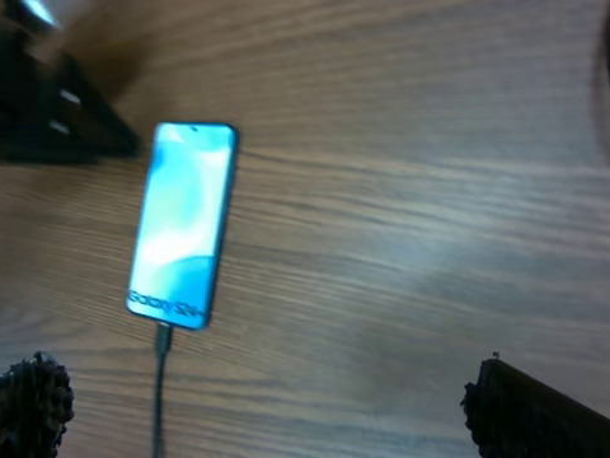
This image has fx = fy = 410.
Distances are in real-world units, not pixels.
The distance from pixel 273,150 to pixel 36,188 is two hundred forty-four millimetres.
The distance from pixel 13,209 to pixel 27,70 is two hundred five millimetres.
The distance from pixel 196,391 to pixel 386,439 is one hundred forty-one millimetres.
